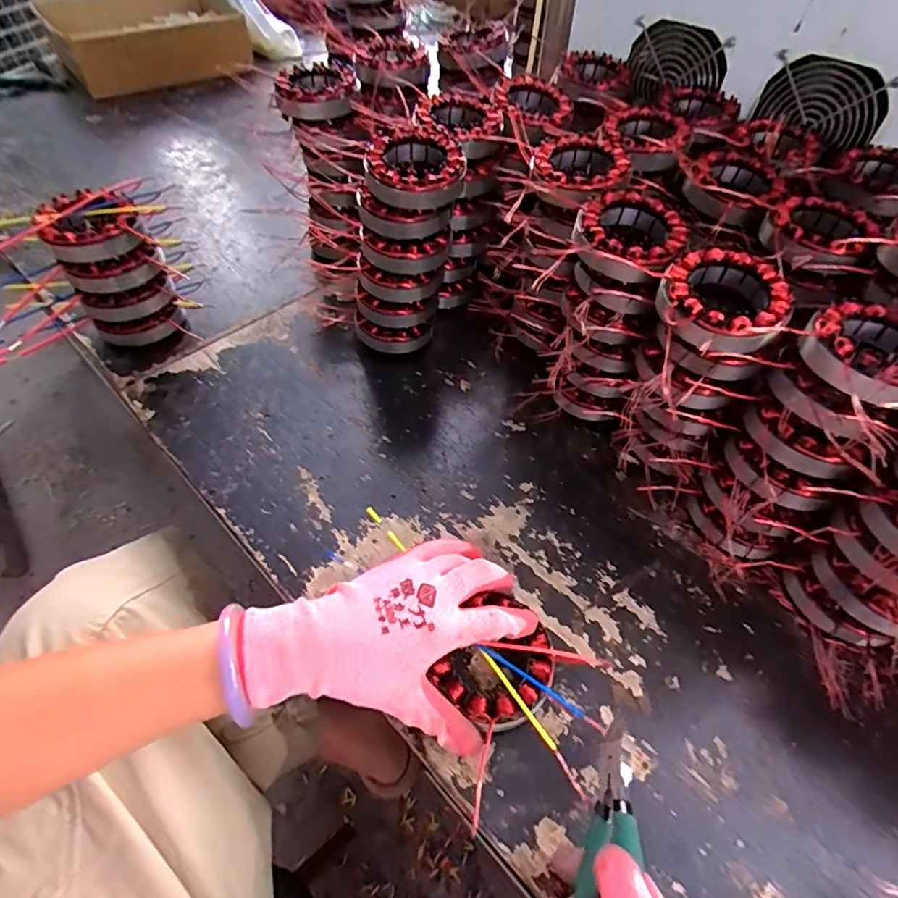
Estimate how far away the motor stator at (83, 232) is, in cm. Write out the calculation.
Endpoints: (38, 230), (142, 230)
Actual size ~ 10.0 cm
Size in the image = 142 - 38 = 104 px
Focal length ~ 510 px
Distance = focal length * actual size / size in the image = 510 * 10.0 / 104 = 49.0 cm
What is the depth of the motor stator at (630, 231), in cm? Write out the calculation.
Endpoints: (571, 237), (689, 237)
Actual size ~ 9.4 cm
Size in the image = 689 - 571 = 118 px
Distance = focal length * actual size / size in the image = 510 * 9.4 / 118 = 40.6 cm
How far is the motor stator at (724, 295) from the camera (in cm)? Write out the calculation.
Endpoints: (655, 302), (792, 301)
Actual size ~ 9.9 cm
Size in the image = sqrt((792 - 655)**2 + (302 - 301)**2) = 137 px
Distance = focal length * actual size / size in the image = 510 * 9.9 / 137 = 36.9 cm
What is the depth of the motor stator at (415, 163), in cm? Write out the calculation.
Endpoints: (364, 168), (466, 168)
Actual size ~ 9.0 cm
Size in the image = 466 - 364 = 102 px
Distance = focal length * actual size / size in the image = 510 * 9.0 / 102 = 45.0 cm
